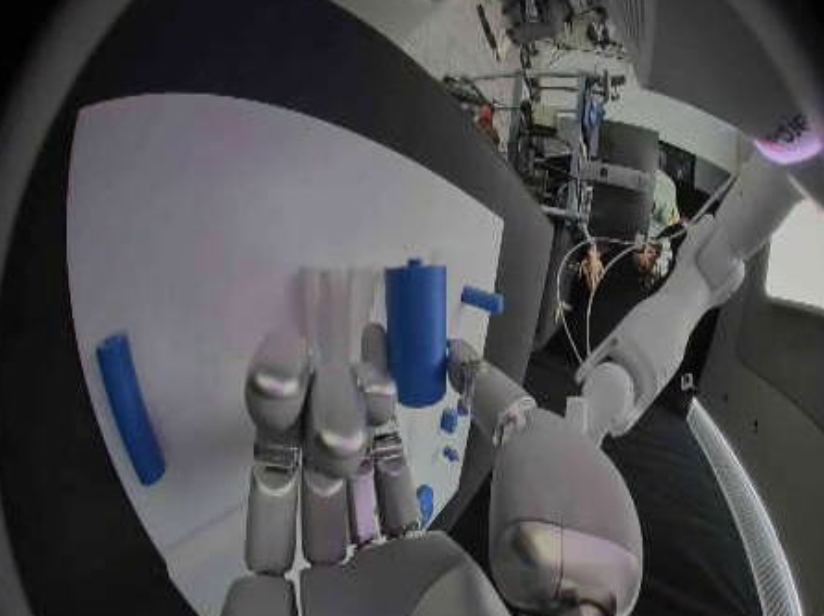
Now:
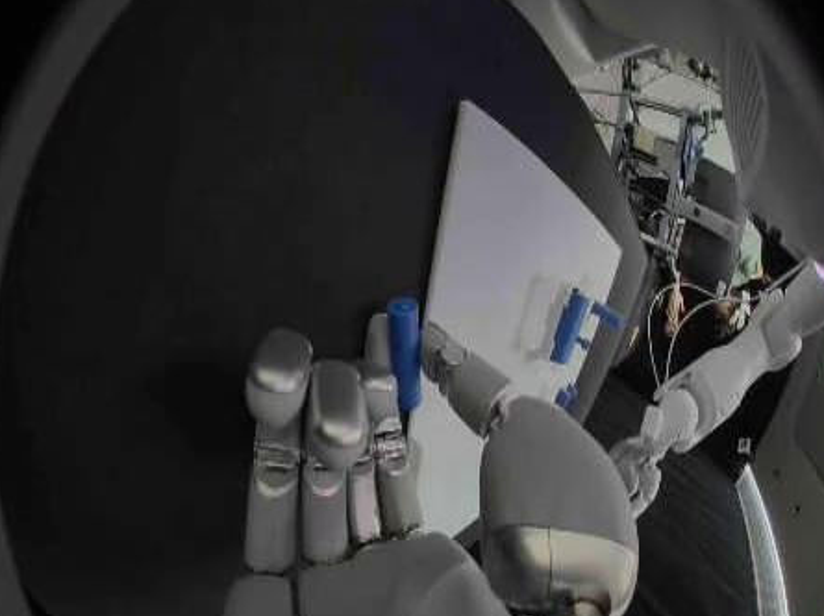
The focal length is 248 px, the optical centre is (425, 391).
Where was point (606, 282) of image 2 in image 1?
[487, 258]
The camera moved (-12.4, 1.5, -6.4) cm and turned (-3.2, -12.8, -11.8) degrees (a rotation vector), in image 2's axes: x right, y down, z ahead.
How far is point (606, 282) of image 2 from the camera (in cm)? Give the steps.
Match in image 1: (487, 258)
Lens distortion: too large to triangulate
Estimated depth ~ 32.2 cm
